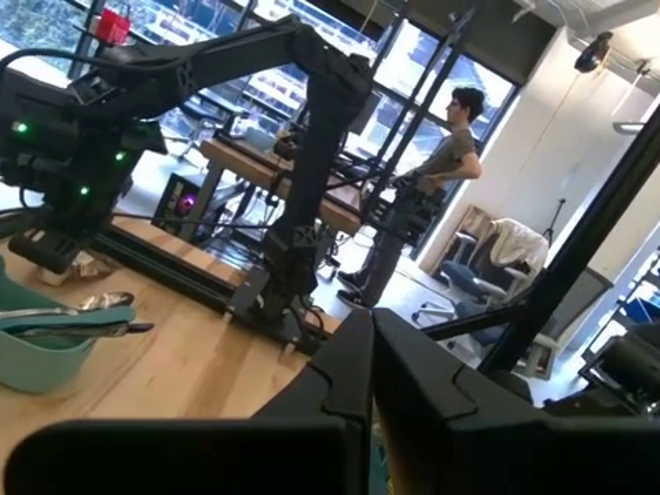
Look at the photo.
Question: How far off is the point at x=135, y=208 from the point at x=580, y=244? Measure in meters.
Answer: approx. 2.83 m

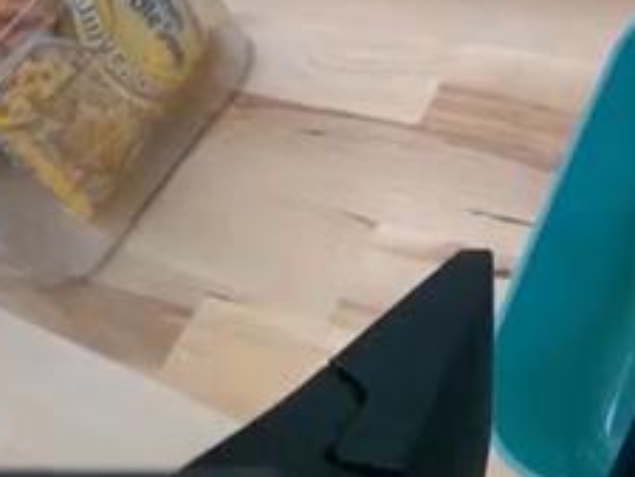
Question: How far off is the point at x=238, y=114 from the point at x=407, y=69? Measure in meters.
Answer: approx. 0.09 m

